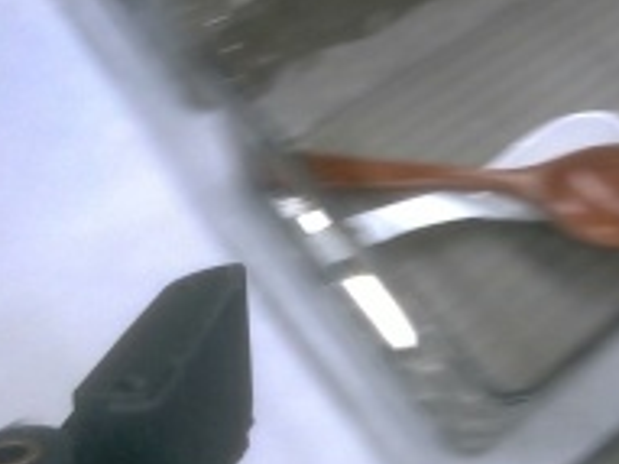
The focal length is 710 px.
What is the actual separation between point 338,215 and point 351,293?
31mm

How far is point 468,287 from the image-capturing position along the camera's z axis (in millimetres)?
265

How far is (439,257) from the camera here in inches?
10.71

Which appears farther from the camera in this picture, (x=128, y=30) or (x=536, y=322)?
(x=128, y=30)

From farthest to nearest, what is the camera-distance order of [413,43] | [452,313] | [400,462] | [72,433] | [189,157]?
[413,43] → [189,157] → [452,313] → [400,462] → [72,433]

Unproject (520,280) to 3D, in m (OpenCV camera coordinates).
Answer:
(0.082, 0.019, 0.265)

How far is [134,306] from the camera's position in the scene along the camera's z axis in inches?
10.75

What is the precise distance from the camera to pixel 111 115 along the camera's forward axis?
31.8 cm

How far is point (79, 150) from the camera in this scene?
0.310 meters

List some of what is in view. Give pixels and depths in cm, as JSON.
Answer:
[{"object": "spoon", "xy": [542, 183], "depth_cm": 25.1}]

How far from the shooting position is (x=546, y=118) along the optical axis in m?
0.303

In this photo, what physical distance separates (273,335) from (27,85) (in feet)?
0.538

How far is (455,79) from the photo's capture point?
1.037ft

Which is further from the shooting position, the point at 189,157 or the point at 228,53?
the point at 228,53

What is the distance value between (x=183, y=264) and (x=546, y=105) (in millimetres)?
171

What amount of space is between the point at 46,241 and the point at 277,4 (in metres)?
0.152

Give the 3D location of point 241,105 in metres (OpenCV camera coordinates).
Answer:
(-0.028, -0.055, 0.314)

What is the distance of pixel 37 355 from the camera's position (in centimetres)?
26.7
